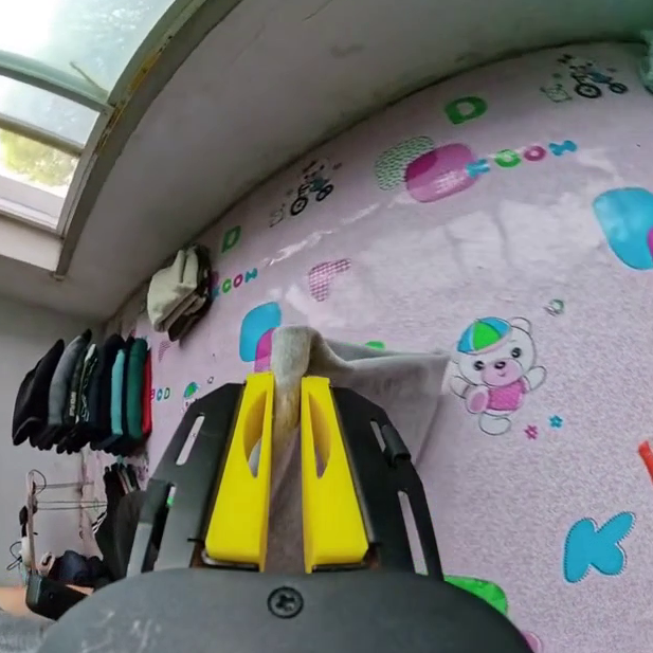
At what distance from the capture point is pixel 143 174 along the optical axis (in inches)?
30.79

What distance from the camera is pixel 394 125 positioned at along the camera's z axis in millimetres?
627

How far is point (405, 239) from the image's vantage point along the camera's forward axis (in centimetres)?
51.5

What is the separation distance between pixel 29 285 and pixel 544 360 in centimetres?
223.4

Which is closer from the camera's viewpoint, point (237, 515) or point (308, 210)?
point (237, 515)

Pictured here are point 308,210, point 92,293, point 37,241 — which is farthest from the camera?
point 92,293

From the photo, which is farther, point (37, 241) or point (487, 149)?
point (37, 241)

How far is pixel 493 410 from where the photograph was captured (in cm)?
34.6

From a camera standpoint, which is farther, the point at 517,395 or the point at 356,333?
the point at 356,333

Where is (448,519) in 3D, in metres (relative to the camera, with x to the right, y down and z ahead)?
(0.171, 0.245, 0.323)

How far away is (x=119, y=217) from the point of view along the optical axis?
3.051 feet

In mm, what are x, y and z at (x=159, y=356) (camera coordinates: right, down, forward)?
(-640, 100, 1012)

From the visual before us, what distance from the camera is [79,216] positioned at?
2.822 ft

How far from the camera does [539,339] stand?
1.110ft

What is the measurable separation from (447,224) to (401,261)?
0.332ft

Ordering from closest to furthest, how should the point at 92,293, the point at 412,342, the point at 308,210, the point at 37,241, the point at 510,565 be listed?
the point at 510,565
the point at 412,342
the point at 308,210
the point at 37,241
the point at 92,293

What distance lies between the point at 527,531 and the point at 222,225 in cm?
112.7

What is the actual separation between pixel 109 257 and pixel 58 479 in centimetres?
146.6

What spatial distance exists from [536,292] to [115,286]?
69.67 inches

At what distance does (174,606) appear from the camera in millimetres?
30

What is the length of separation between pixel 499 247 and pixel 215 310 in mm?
729

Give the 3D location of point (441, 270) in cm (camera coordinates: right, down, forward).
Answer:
(18.3, -9.1, 45.5)

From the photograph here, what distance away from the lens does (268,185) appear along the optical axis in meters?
0.880
